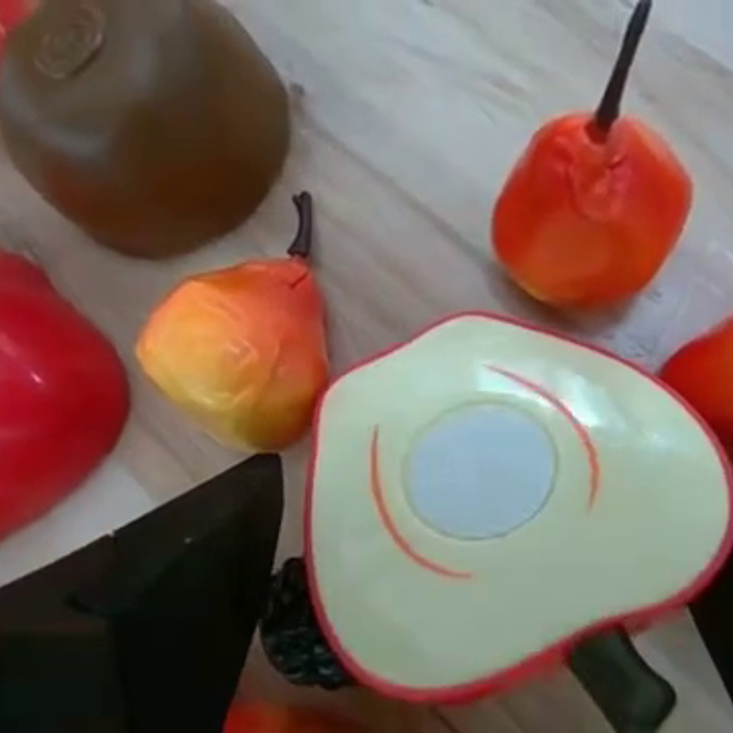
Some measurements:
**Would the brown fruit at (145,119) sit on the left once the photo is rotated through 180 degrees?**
No.

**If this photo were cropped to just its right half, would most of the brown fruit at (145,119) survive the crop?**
No.

